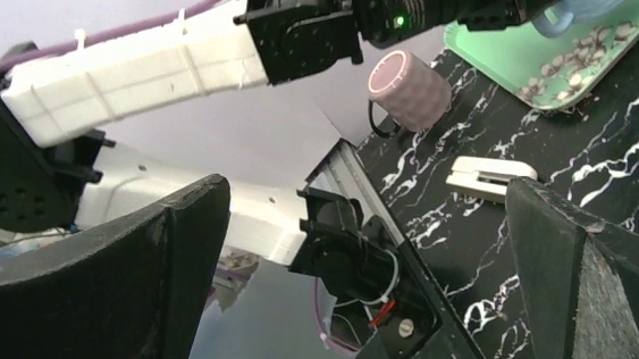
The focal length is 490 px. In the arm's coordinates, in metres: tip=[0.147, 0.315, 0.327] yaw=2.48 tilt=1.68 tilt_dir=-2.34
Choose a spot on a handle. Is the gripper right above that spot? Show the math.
Handle: pixel (552, 31)
Spot straight below the gripper: below the image
Gap right in the image ≈ 0.028 m
Gap up in the image ≈ 0.335 m
Image right, in the arm's axes = (cos(yaw), sin(yaw)) = (cos(2.48), sin(2.48)) = (-0.789, 0.614)
Image up, in the arm's axes = (-sin(yaw), cos(yaw)) = (-0.614, -0.789)
Move = gap right × image right + gap up × image up = 0.028 × (-0.789, 0.614) + 0.335 × (-0.614, -0.789) = (-0.228, -0.247) m
Goal = tip + move = (0.147, 0.315) + (-0.228, -0.247) = (-0.081, 0.068) m
Distance to move = √((-0.228)² + (-0.247)²) = 0.336 m
Lined up (within 0.02 m)? 0.336 ≥ 0.02, so no
